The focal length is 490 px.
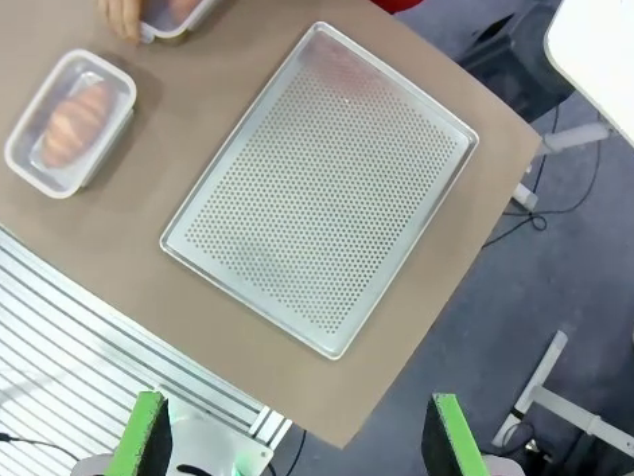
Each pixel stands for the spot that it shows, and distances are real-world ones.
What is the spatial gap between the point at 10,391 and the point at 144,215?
465 millimetres

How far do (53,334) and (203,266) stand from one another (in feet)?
1.140

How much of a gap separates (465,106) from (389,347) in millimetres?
391

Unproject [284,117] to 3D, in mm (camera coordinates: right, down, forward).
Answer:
(-45, -173, 685)

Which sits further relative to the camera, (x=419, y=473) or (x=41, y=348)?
(x=419, y=473)

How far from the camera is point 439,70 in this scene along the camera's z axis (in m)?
0.721

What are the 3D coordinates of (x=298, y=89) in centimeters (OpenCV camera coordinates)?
(-2.6, -21.6, 68.7)

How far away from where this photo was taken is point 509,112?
74.1cm

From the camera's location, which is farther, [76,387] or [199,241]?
[76,387]

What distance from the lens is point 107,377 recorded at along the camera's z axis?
779 mm

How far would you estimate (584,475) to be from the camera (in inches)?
67.71

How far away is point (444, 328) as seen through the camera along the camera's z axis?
66.14 inches

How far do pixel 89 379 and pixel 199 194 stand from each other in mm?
407

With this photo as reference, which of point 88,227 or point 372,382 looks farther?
point 372,382

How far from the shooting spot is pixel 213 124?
0.671m

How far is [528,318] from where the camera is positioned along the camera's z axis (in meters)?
1.727

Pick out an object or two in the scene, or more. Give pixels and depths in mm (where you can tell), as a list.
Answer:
- perforated metal tray (322, 186): 693 mm
- clear airtight container (70, 121)

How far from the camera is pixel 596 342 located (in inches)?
69.87
